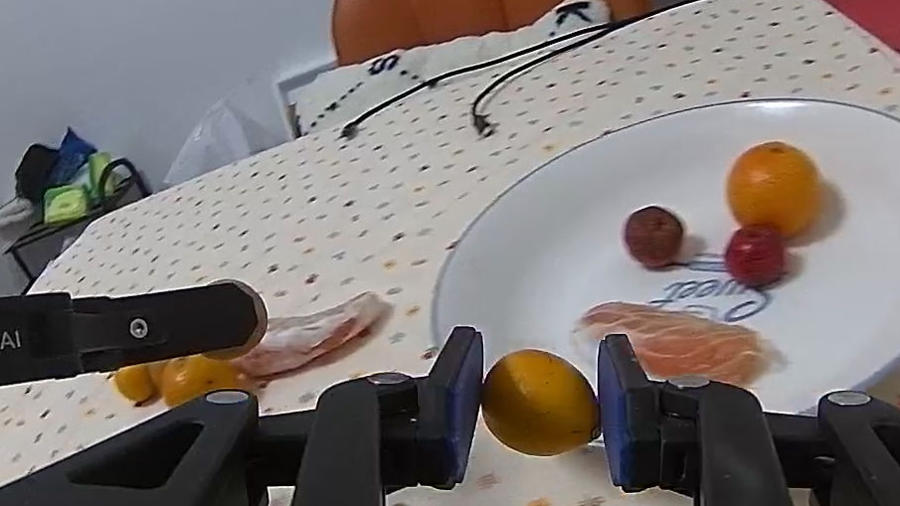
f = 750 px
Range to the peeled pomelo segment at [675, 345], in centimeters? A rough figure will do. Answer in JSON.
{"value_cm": 24}
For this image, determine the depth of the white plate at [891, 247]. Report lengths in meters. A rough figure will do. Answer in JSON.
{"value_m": 0.26}
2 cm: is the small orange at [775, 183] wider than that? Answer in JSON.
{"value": true}
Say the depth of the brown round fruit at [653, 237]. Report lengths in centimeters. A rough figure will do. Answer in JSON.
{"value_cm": 30}
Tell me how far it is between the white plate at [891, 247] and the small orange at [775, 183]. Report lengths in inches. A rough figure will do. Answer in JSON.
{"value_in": 2}
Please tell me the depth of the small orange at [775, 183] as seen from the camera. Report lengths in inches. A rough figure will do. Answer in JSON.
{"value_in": 11}
